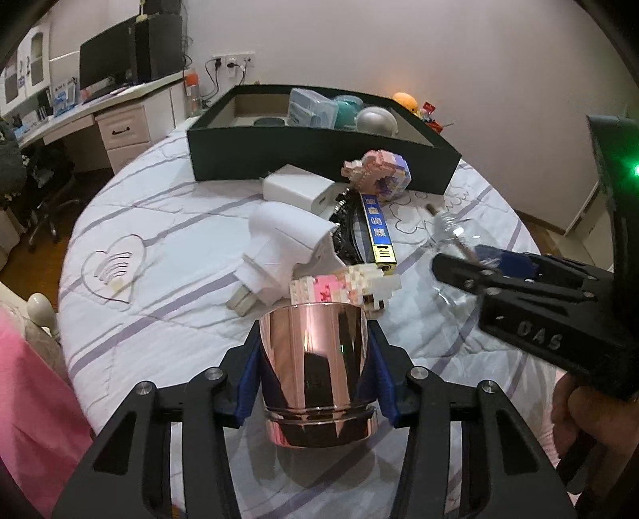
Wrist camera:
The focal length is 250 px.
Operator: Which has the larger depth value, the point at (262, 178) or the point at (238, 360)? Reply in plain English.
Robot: Of the point at (262, 178) and the point at (238, 360), the camera is farther from the point at (262, 178).
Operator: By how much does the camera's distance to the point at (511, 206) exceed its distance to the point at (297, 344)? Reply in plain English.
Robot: The difference in camera distance, the point at (511, 206) minus the point at (297, 344), is 157.0 centimeters.
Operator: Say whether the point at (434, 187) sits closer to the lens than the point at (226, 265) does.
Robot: no
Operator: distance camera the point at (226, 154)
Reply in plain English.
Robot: The point at (226, 154) is at a depth of 20.1 centimeters.
